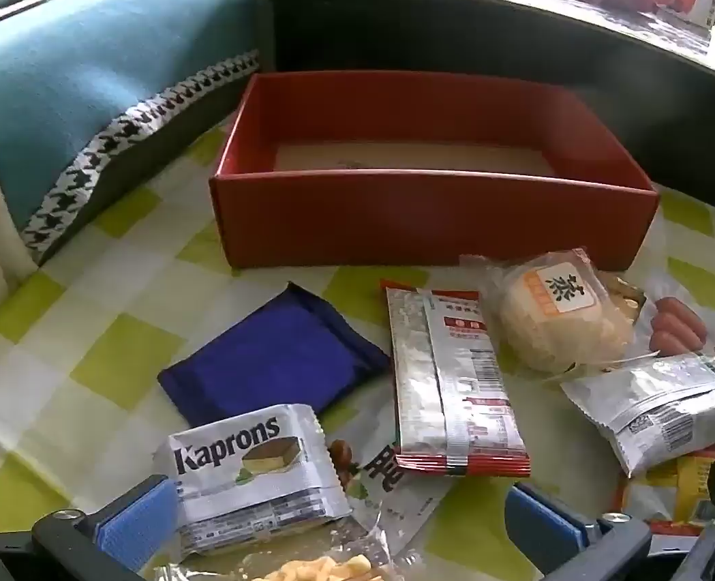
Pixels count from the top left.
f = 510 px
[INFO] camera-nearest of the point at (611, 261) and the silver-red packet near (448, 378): the silver-red packet near (448, 378)
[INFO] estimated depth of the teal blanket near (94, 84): 12.1 inches
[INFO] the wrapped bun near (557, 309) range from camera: 10.1 inches
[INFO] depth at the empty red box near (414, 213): 12.0 inches
